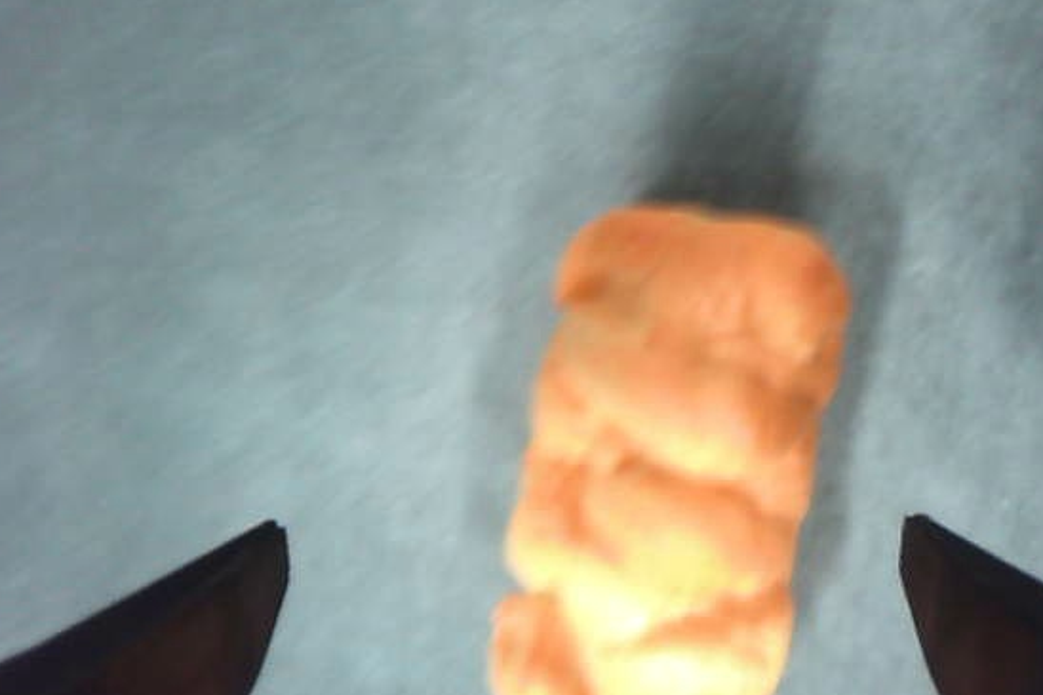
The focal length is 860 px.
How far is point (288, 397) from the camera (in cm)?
22.4
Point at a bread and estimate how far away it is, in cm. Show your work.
Location: (665, 496)
Edge pixels: (519, 471), (802, 523)
Size in pixels = sqrt((802 - 519)**2 + (523 - 471)**2) = 288 px
Actual size ~ 5.6 cm
Depth = focal length * actual size / size in pixels = 860 * 5.6 / 288 = 16.7 cm
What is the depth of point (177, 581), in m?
0.102
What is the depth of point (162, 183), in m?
0.229
